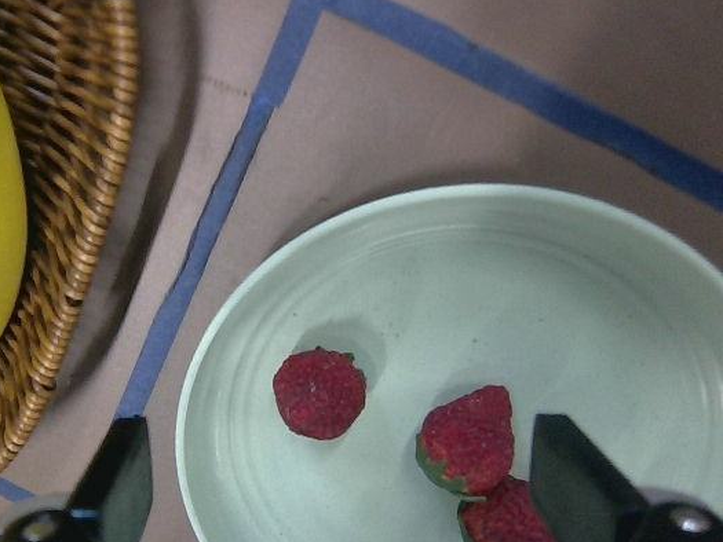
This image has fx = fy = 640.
### In three-dimensional space, how far apart are the strawberry seen at (320, 385) and the plate seen at (550, 295)?
A. 7.8cm B. 3.0cm C. 12.6cm D. 4.8cm
A

### Could you tell me the width of the strawberry seen at (320, 385)?
A. 1.7cm B. 3.0cm
B

